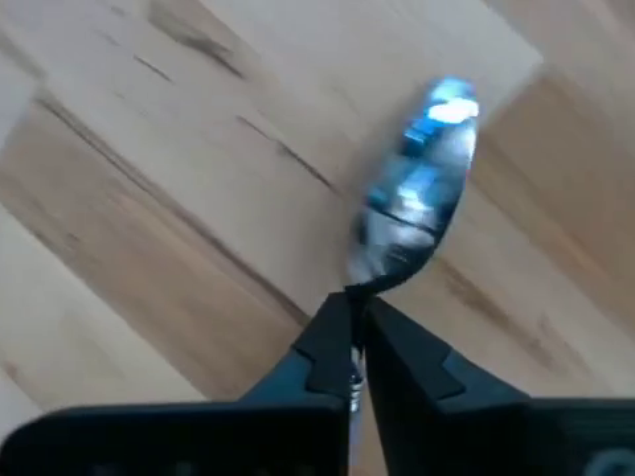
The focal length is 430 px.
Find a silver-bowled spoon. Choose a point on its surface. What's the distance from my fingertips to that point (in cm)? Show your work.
Where the fingertips would meet: at (367, 310), depth ≈ 10.9 cm
Silver-bowled spoon: at (412, 198), depth ≈ 10.0 cm
Ahead = object depth - fingertip depth = 10.0 - 10.9 = -0.9 cm
Right of the fingertips ≈ 1.0 cm
Down from the fingertips ≈ -2.7 cm
Distance = √(ahead² + right² + down²) = √((-0.9)² + 1.0² + (-2.7)²) = 3.0 cm
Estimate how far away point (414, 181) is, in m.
0.100
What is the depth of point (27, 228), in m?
0.135
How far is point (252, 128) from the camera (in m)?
0.114
